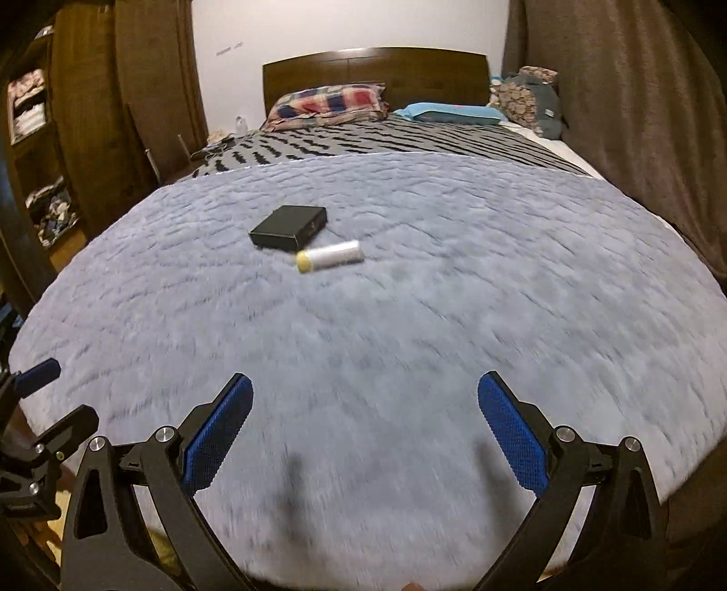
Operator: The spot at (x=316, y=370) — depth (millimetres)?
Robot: Maybe 183mm.
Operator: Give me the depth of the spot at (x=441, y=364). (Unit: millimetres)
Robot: Looks like 175mm.
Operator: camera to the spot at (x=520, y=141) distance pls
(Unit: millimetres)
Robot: Depth: 902mm.
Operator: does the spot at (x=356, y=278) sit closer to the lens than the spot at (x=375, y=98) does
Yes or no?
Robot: yes
